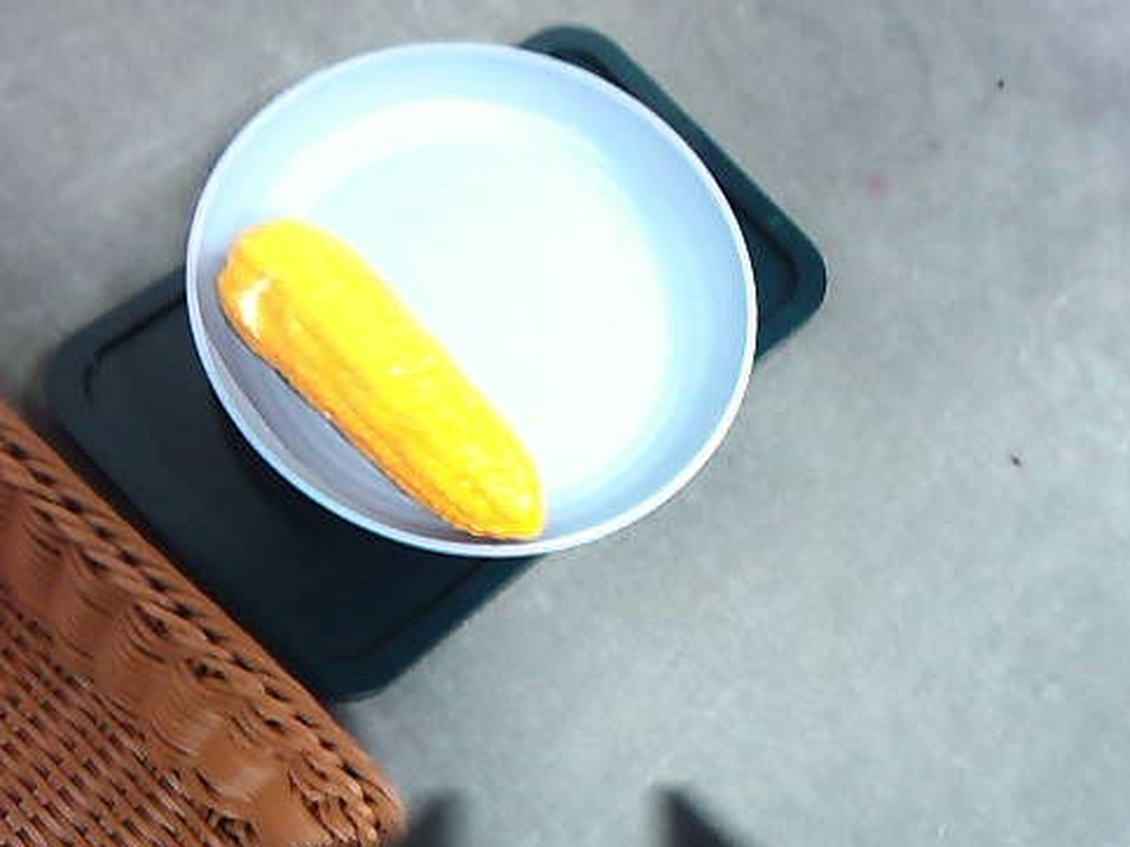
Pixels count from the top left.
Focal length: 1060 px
Along its longest axis, the corn near (300, 293) measures 0.135 m.
The straight-line distance between the corn near (300, 293) and the brown wicker basket near (36, 836) is 0.184 m.
The span of the corn near (300, 293) from edge to edge is 0.042 m.
